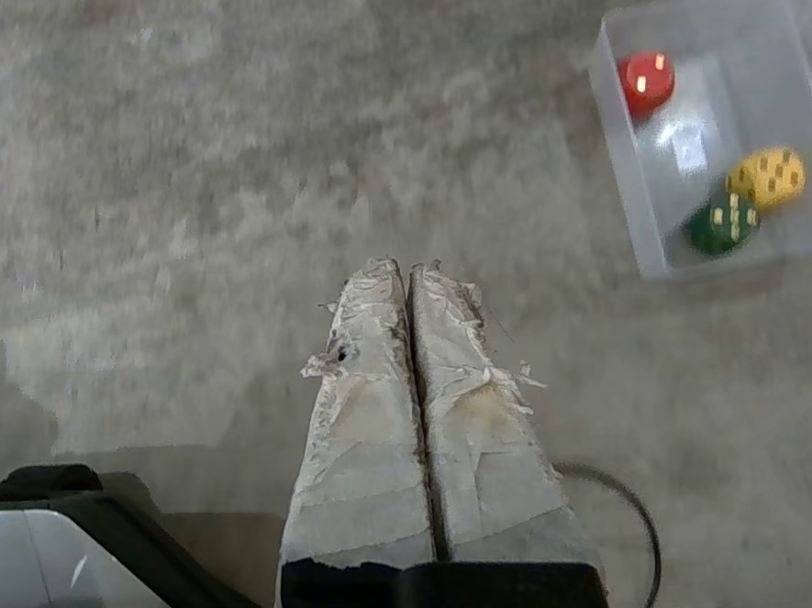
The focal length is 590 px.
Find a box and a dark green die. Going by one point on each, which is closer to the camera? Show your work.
Box: at (740, 109), depth ~ 63.0 cm
Dark green die: at (724, 221), depth ~ 56.6 cm
Comparison: 56.6 < 63.0
Closer to the camera: dark green die
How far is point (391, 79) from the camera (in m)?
0.665
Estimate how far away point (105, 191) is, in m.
0.676
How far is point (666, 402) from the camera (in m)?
0.601
